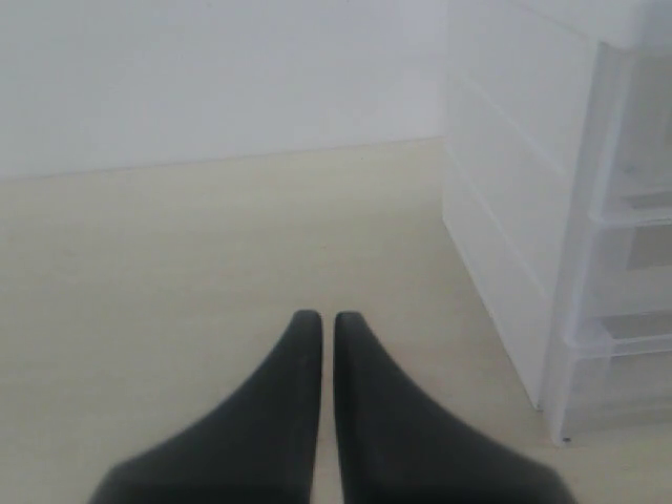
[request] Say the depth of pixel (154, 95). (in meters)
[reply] ~0.49 meters
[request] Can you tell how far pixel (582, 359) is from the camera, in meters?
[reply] ~0.22 meters
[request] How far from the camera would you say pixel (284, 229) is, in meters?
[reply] ~0.41 meters
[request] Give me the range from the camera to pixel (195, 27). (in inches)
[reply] ~18 inches
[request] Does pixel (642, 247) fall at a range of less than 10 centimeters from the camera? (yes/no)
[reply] no
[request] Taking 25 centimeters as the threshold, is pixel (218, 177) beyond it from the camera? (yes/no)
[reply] yes
